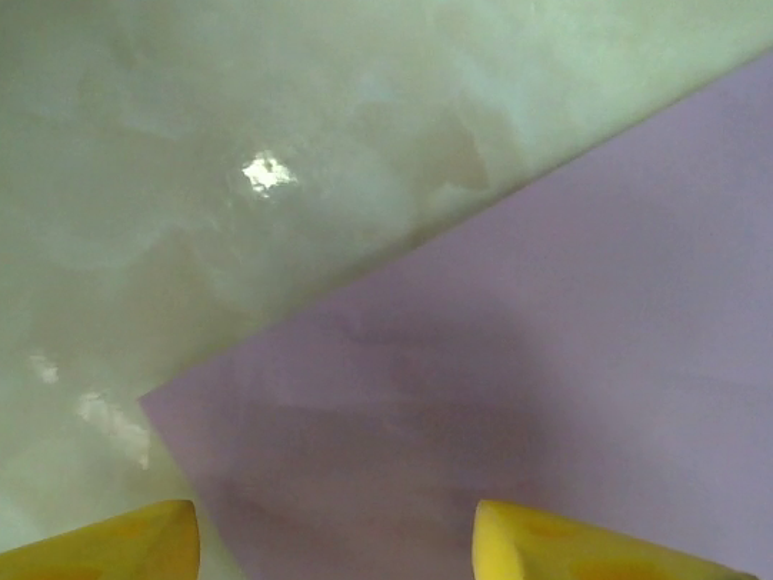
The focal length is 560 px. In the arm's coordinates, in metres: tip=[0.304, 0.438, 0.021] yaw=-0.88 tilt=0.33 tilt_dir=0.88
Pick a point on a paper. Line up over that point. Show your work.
Paper: at (562, 339)
Spot straight below the gripper: (339, 504)
Gap right in the picture ≈ 0.038 m
Gap up in the picture ≈ 0.030 m
Picture right, in the arm's axes = (cos(yaw), sin(yaw)) = (cos(-0.88), sin(-0.88)) = (0.637, -0.771)
Picture up, in the arm's axes = (-sin(yaw), cos(yaw)) = (0.771, 0.637)
Move = gap right × picture right + gap up × picture up = 0.038 × (0.637, -0.771) + 0.030 × (0.771, 0.637) = (0.047, -0.010) m
Target = tip + move = (0.304, 0.438) + (0.047, -0.010) = (0.351, 0.428) m
Length of the move = √(0.047² + (-0.010)²) = 0.048 m
Lined up before moving (within 0.02 m)? 0.048 ≥ 0.02, so no
